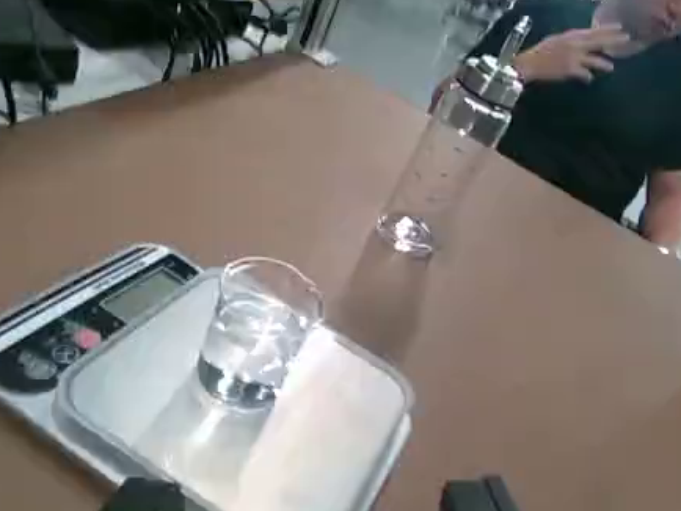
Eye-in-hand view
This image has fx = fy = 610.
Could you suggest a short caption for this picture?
Beaker on a scale beside a dispenser bottle

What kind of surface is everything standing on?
A plain brown tabletop

I'd like to know which is nearer the camera: the metal cap at (490, 80) or the grey scale at (201, 405).
the grey scale

I want the depth gap: how far behind the spot at (253, 333) is the person at (625, 72) (centimeters)?
91.1 cm

For this image, determine the depth of the point at (126, 463). Use centimeters.
26.0 cm

Tell me the distance between the point at (609, 57) and the metal cap at (490, 80). Use centimeters.
82.6 cm

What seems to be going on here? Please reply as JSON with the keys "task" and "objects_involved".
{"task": "weighing a clear liquid", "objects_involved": ["digital scale", "glass beaker", "clear bottle with a metal spout"]}

